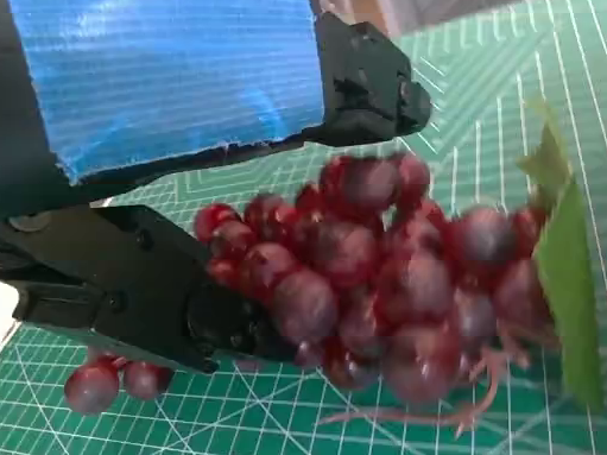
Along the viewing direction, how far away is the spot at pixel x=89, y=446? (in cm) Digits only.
18.1

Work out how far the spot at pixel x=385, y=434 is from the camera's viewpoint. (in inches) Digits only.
5.3

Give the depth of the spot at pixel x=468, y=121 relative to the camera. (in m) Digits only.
0.219

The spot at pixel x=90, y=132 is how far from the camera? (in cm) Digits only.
5.3

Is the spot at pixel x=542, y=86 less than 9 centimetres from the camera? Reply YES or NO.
NO.

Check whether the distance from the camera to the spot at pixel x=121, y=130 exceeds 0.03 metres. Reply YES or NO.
YES.

